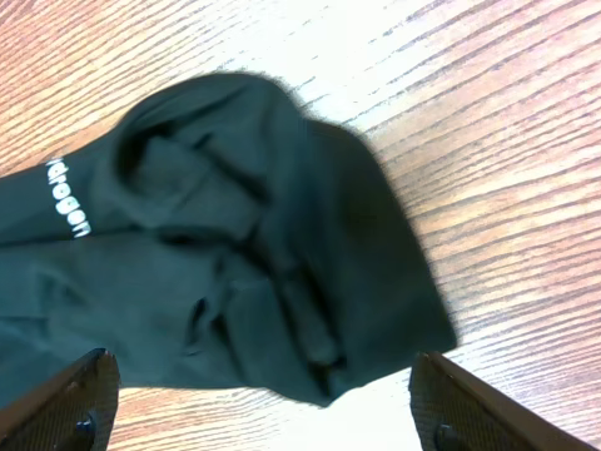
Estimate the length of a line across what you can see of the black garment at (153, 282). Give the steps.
Physical size ≈ 17.7 cm
Edge pixels: (141, 103), (160, 385)
Apparent size = √((160 - 141)² + (385 - 103)²) = 283 px
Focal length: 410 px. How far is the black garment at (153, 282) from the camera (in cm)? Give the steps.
Depth = focal length · physical size / apparent size = 410 · 17.7 / 283 = 25.6 cm
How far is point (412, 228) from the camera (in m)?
0.23
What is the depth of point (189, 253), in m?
0.23
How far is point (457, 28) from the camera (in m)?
0.20
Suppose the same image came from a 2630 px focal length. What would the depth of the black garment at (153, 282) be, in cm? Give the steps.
Depth = focal length · physical size / apparent size = 2630 · 17.7 / 283 = 164.5 cm
